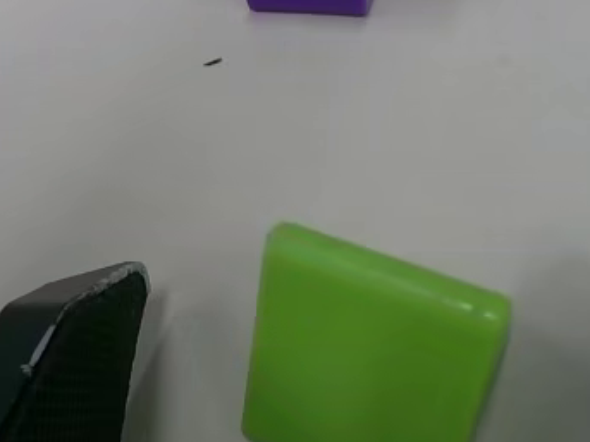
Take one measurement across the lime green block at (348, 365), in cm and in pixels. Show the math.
Actual span ~ 2.8 cm
Opposite edges: (254, 333), (479, 409)
Apparent span = sqrt((479 - 254)**2 + (409 - 333)**2) = 237 px
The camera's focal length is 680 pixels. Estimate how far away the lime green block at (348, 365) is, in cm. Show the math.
Distance from the camera = focal length * actual span / apparent span = 680 * 2.8 / 237 = 8.0 cm
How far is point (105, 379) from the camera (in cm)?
8.4
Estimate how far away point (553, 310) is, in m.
0.10
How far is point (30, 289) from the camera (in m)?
0.11
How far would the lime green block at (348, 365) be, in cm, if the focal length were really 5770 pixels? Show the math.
Distance from the camera = focal length * actual span / apparent span = 5770 * 2.8 / 237 = 68.2 cm
